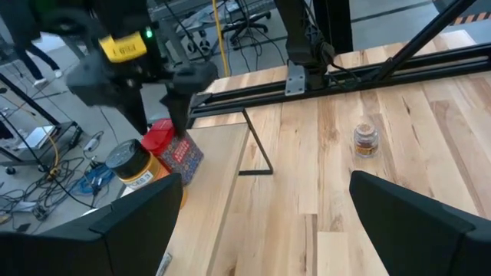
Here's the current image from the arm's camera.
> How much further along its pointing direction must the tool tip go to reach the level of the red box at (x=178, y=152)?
Roughly 22.5cm ahead of the tips.
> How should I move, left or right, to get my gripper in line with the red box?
Left, as far as I can tell.
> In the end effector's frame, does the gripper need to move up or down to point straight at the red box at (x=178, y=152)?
It's down in the gripper's frame.
